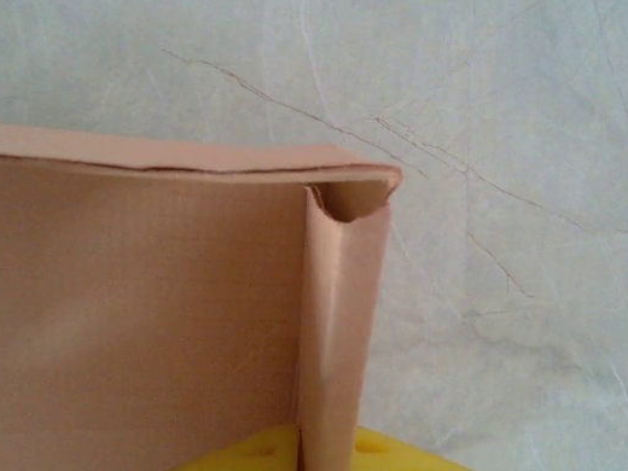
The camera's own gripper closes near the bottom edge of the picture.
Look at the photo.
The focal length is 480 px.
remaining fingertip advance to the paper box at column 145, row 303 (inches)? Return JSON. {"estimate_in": 0.8}
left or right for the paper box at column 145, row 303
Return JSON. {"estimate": "left"}
